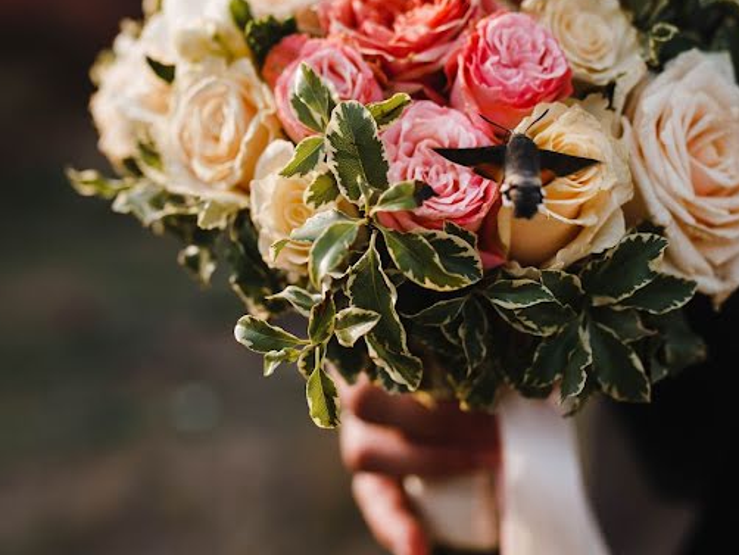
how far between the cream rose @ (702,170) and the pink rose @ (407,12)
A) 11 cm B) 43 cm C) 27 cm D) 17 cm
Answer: A)
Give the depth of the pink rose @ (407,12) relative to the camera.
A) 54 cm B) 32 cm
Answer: A)
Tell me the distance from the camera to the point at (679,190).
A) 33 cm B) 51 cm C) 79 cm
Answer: B)
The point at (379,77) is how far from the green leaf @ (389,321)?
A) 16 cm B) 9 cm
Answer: B)
